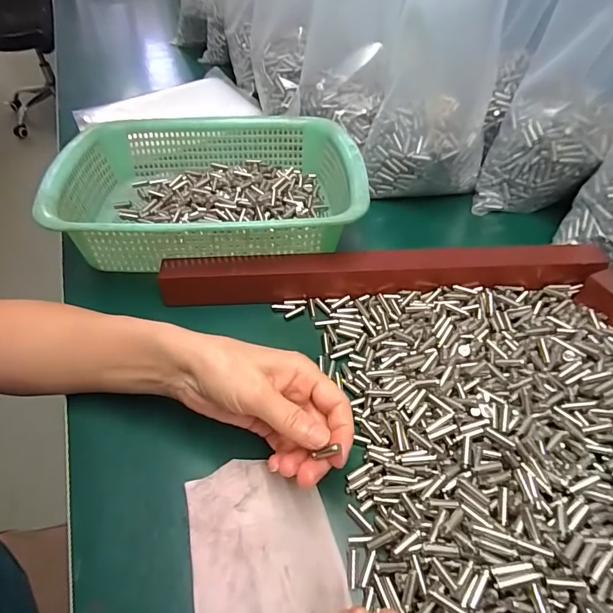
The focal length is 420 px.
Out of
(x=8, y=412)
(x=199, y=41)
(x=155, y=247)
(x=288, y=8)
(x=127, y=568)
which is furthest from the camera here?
(x=199, y=41)

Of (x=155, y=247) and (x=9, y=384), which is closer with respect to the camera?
(x=9, y=384)

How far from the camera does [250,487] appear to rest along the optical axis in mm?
281

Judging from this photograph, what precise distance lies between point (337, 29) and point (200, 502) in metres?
0.55

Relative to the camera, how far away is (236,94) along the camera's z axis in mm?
661

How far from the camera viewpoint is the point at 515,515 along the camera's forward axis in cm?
26.0

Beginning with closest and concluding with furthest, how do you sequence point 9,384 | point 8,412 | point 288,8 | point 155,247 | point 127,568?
point 127,568 → point 9,384 → point 155,247 → point 288,8 → point 8,412

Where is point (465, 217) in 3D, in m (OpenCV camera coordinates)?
(0.190, -0.107, 0.518)

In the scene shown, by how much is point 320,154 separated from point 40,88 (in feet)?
7.36

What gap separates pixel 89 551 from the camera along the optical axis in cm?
25.4

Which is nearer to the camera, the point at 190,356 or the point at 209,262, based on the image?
the point at 190,356

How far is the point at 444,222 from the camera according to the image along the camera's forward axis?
0.52 metres

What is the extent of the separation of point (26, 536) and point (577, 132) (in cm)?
69.5

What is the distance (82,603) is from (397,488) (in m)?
0.20

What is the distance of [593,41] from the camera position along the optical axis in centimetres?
39.1

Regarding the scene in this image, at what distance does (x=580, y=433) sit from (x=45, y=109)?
2.57 meters

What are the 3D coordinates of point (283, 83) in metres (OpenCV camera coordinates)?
(-0.033, -0.316, 0.589)

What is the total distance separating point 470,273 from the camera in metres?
0.39

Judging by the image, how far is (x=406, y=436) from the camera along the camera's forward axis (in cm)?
29.5

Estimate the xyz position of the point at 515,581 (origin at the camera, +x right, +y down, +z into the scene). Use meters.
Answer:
(0.108, 0.143, 0.230)

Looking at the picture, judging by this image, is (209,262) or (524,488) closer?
(524,488)

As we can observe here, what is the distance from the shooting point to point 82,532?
0.26 meters

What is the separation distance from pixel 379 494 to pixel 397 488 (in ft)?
0.04
